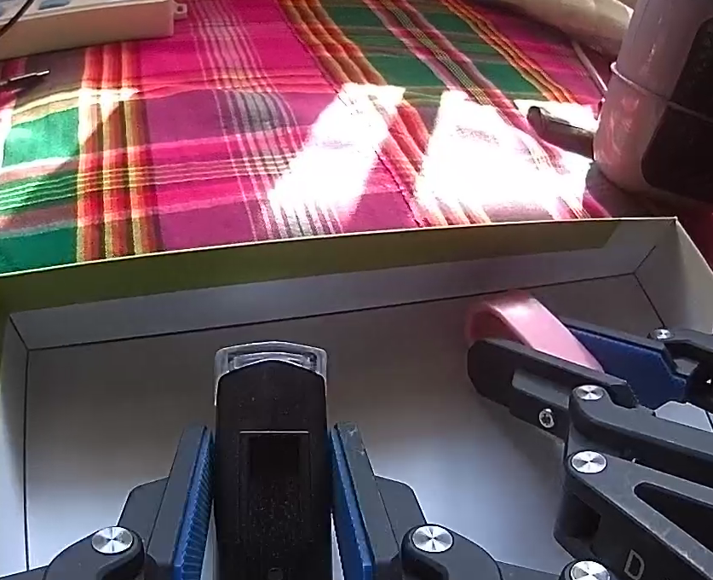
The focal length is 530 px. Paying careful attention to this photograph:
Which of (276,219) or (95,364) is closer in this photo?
(95,364)

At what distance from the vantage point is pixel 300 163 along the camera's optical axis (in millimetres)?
209

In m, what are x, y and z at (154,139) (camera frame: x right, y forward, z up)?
(-0.083, 0.203, 0.064)

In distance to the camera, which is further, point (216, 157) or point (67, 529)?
point (216, 157)

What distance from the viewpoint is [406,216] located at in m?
0.203

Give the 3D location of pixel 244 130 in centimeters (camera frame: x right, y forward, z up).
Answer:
(-4.7, 21.6, 6.9)

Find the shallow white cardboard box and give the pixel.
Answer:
[440,259]

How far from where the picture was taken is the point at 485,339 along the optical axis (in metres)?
0.149

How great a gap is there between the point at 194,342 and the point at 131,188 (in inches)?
2.91

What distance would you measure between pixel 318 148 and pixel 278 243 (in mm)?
97

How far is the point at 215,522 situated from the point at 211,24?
286 mm

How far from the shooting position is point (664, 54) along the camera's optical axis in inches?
7.52

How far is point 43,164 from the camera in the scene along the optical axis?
18.3 centimetres

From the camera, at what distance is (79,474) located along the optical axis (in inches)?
4.58

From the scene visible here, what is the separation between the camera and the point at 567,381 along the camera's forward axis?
4.99 inches

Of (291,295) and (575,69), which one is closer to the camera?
(291,295)

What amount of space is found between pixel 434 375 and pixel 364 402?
0.024 metres

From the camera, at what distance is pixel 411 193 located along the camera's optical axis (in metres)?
0.212
